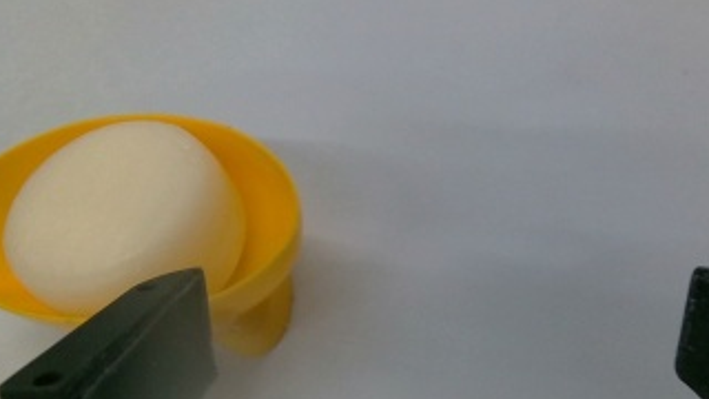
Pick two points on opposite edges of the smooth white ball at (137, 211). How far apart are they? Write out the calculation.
Physical size ≈ 6.8 cm
Endpoints: (4, 237), (235, 193)
Size in the image = sqrt((235 - 4)^2 + (237 - 193)^2) = 235 px
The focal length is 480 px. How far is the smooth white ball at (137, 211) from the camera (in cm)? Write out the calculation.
Distance = focal length * physical size / size in the image = 480 * 6.8 / 235 = 13.9 cm
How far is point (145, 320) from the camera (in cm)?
7.3
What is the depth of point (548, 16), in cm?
23.8
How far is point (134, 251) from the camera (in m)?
0.13
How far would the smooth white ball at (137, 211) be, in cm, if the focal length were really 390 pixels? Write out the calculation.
Distance = focal length * physical size / size in the image = 390 * 6.8 / 235 = 11.3 cm
